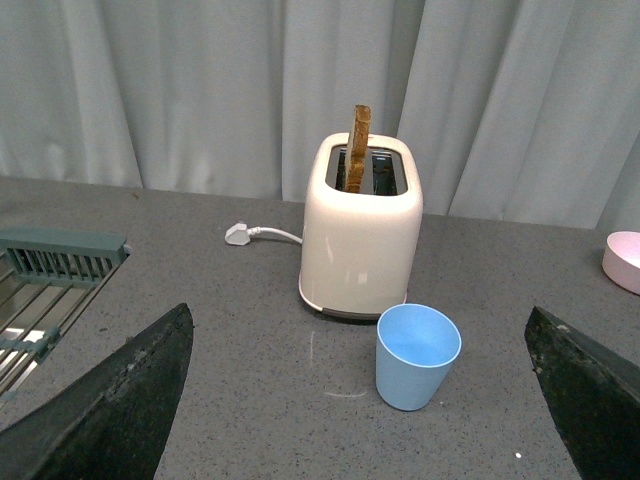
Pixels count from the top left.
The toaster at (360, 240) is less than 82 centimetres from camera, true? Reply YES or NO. YES
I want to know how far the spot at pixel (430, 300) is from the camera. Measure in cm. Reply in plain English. The image puts the spot at pixel (430, 300) at a depth of 53.2 centimetres.
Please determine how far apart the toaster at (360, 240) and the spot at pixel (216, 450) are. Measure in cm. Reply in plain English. The direct distance between the toaster at (360, 240) and the spot at pixel (216, 450) works out to 23.9 centimetres.
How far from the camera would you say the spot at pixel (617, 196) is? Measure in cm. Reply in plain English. The range from the camera to the spot at pixel (617, 196) is 68.5 centimetres.
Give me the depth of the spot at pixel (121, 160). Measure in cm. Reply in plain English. In this image, the depth of the spot at pixel (121, 160) is roughly 73.1 centimetres.
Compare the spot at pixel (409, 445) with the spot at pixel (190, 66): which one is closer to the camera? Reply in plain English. Of the spot at pixel (409, 445) and the spot at pixel (190, 66), nearest the camera position is the spot at pixel (409, 445).
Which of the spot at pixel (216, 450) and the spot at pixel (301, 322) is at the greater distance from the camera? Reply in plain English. Between the spot at pixel (301, 322) and the spot at pixel (216, 450), the one that lies farther from the camera is the spot at pixel (301, 322).
